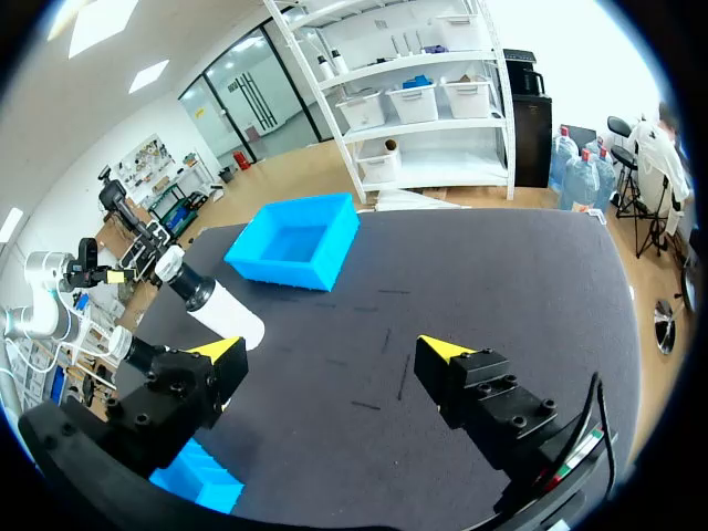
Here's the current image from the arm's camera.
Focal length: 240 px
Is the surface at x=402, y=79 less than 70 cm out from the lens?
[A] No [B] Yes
[A] No
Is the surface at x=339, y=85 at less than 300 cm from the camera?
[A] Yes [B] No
[A] Yes
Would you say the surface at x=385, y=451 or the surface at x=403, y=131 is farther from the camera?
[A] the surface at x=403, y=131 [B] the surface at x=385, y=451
[A] the surface at x=403, y=131
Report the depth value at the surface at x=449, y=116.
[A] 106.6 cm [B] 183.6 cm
[A] 106.6 cm
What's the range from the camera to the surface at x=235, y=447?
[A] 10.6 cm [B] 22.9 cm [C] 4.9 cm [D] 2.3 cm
[B] 22.9 cm
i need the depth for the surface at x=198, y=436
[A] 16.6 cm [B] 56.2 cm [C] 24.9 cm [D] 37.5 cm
[C] 24.9 cm
